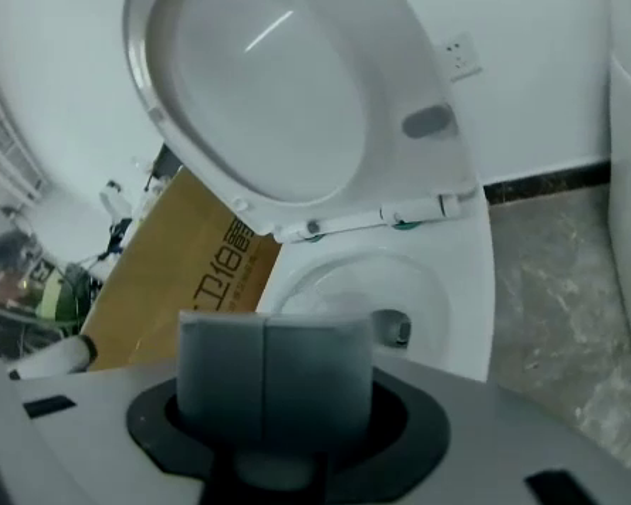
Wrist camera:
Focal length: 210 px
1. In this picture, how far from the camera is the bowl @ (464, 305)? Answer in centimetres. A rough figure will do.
19 cm, roughly.
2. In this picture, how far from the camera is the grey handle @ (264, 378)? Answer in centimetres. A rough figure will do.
7 cm, roughly.
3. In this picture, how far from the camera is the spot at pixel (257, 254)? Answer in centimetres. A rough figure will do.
60 cm, roughly.
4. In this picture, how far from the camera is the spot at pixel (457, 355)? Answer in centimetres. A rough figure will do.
18 cm, roughly.
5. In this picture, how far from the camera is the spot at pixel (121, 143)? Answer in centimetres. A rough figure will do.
69 cm, roughly.
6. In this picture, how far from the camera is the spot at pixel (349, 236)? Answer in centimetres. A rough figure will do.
34 cm, roughly.
